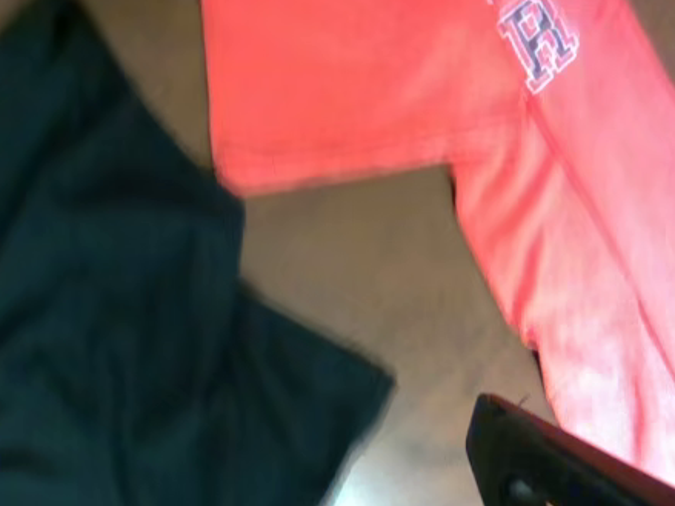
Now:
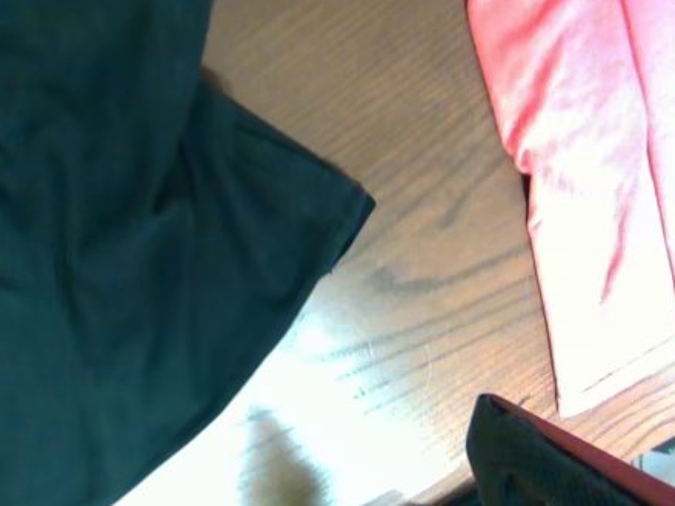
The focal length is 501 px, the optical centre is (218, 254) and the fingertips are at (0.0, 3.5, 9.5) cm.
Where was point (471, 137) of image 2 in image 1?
[477, 318]
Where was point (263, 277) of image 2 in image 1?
[301, 453]
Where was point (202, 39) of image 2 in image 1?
[237, 260]
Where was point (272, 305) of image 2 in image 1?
[311, 478]
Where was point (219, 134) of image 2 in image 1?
[255, 336]
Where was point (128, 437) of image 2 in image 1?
out of view
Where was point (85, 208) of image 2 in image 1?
[140, 402]
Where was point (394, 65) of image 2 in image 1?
[400, 263]
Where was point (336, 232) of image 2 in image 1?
[364, 409]
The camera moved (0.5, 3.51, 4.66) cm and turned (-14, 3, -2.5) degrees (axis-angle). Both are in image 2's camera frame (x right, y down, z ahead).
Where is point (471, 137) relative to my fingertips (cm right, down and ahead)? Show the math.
Same point in image 1: (477, 318)
Lens distortion: small
Corrected for the turn = (477, 318) rotated by (14, -3, 2.5) degrees = (443, 205)
Parallax in y = 205 - 137 = 68 px
Pixels from centre = 205 - 254 = -49 px
Depth = (focal length * move down - pixels from centre * move ahead) / parallax = (501 * 3.51 - (-49) * 4.66) / 68 = (1758.51 - (-228.34)) / 68 = 1986.85 / 68 = 29.2 cm
Right of the camera = (x - centre x) * depth / focal length = (471 - 218) * 29.2 / 501 = 14.7 cm
Down from the camera = (y - centre y) * depth / focal length = (137 - 254) * 29.2 / 501 = -6.8 cm
From the fingertips = (right, down, depth) - fingertips = (14.7, -6.8, 29.2) - (0.0, 3.5, 9.5) = (14.7, -10.3, 19.7) cm
Between the fingers? no
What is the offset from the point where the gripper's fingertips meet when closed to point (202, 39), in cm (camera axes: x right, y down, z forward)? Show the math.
Same point in image 1: (237, 260)
Lens distortion: small
Corrected for the turn = (237, 260) rotated by (14, -3, 2.5) degrees = (213, 136)
Parallax in y = 136 - 39 = 97 px
Pixels from centre = 136 - 254 = -118 px
Depth = (focal length * move down - pixels from centre * move ahead) / parallax = (501 * 3.51 - (-118) * 4.66) / 97 = (1758.51 - (-549.88)) / 97 = 2308.39 / 97 = 23.8 cm
Right of the camera = (x - centre x) * depth / focal length = (202 - 218) * 23.8 / 501 = -0.8 cm
Down from the camera = (y - centre y) * depth / focal length = (39 - 254) * 23.8 / 501 = -10.2 cm
From the fingertips = (right, down, depth) - fingertips = (-0.8, -10.2, 23.8) - (0.0, 3.5, 9.5) = (-0.8, -13.7, 14.3) cm
Between the fingers? no
